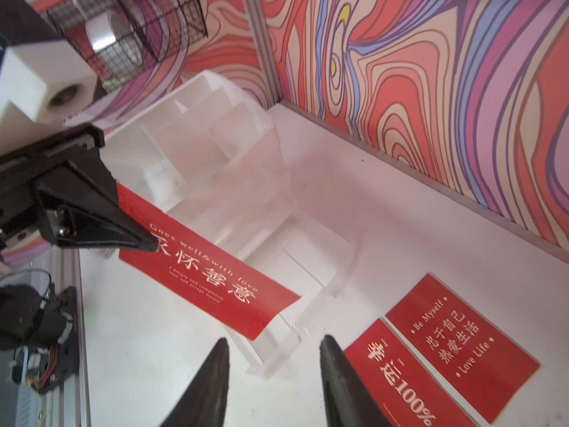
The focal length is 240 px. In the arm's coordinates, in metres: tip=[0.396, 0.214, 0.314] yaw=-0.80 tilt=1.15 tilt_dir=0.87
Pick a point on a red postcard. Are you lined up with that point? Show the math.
Red postcard: pixel (197, 270)
Where the gripper would land if lowered vertically: (323, 400)
Offset right in the picture: about -0.082 m
Offset up in the picture: about 0.070 m
Picture right, in the arm's axes = (cos(yaw), sin(yaw)) = (cos(-0.80), sin(-0.80)) = (0.697, -0.717)
Picture up, in the arm's axes = (-sin(yaw), cos(yaw)) = (0.717, 0.697)
Move = offset right * picture right + offset up * picture up = -0.082 * (0.697, -0.717) + 0.070 * (0.717, 0.697) = (-0.007, 0.108) m
New position = tip + move = (0.396, 0.214) + (-0.007, 0.108) = (0.389, 0.322) m
Distance to move = sqrt((-0.007)^2 + 0.108^2) = 0.108 m
Lined up (within 0.02 m)? 0.108 >= 0.02, so no
